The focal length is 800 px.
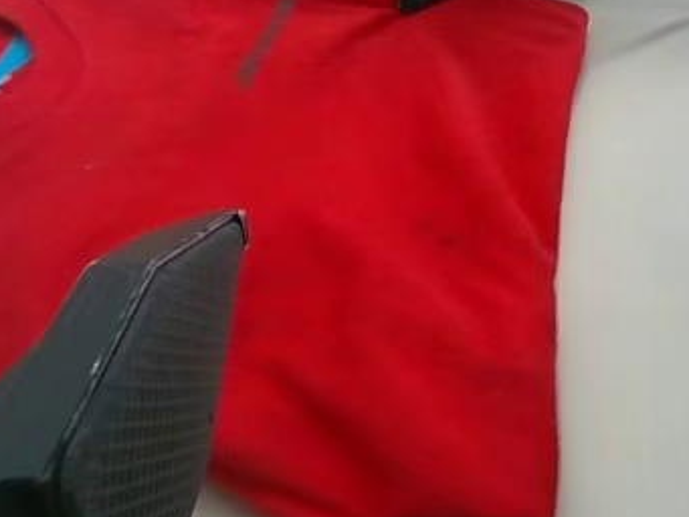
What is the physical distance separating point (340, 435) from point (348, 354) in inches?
0.82

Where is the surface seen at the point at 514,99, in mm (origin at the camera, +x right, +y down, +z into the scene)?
(61, -57, 277)

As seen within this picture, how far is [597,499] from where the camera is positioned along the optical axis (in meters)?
0.165

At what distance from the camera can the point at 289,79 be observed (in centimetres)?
28.8

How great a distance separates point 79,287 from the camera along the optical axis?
0.248ft

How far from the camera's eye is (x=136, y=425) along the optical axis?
70 mm

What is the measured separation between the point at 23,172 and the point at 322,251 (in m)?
0.099

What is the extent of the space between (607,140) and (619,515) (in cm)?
14.4

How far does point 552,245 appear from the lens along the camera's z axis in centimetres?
22.3

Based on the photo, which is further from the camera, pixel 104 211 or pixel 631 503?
pixel 104 211

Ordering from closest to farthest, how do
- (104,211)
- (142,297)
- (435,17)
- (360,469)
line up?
1. (142,297)
2. (360,469)
3. (104,211)
4. (435,17)

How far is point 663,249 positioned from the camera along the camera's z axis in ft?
0.742

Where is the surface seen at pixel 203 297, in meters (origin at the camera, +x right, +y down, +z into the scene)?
(-0.015, 0.004, 0.086)

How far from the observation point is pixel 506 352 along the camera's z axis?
0.621ft

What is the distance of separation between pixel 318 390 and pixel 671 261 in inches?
4.44

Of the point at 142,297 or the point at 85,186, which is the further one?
the point at 85,186

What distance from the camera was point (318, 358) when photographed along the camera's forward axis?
0.597 ft

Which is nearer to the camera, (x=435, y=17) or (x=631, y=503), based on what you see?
(x=631, y=503)

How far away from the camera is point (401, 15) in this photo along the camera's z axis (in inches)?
12.91

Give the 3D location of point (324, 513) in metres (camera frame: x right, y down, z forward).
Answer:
(-0.003, 0.048, 0.159)

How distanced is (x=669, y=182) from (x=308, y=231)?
12.2 centimetres

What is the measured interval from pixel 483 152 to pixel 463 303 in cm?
6.8

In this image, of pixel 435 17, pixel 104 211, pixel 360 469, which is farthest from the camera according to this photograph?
pixel 435 17
